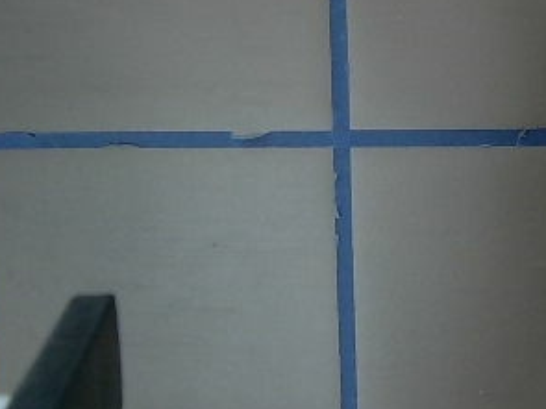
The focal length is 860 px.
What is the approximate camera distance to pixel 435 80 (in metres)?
0.46

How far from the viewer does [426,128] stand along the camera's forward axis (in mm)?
470

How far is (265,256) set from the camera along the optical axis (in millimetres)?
507

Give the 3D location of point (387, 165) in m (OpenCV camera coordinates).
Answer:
(0.065, -0.022, 0.480)

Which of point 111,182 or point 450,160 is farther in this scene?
point 111,182

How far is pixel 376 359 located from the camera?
50.4 cm

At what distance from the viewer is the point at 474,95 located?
46.1 centimetres

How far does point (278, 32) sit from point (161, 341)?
0.659 feet

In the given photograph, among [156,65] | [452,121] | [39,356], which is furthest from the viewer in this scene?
[156,65]

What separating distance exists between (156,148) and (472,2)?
20.1cm

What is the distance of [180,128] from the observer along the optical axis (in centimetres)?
50.2

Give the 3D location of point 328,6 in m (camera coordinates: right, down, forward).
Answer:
(0.031, -0.110, 0.468)

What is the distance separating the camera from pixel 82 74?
50.8cm

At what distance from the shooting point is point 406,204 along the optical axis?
0.48m

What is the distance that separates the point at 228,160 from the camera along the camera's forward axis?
0.50m

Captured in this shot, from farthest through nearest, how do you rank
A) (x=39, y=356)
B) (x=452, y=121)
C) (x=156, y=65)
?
(x=156, y=65) → (x=452, y=121) → (x=39, y=356)

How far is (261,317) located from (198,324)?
0.04 metres

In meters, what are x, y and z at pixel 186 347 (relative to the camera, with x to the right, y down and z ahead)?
(-0.052, 0.085, 0.531)

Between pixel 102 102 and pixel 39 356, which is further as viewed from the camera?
pixel 102 102

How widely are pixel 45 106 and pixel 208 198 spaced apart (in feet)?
0.37

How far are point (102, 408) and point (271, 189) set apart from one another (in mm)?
370

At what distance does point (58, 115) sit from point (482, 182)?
0.25 m

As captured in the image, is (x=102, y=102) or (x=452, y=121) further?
(x=102, y=102)
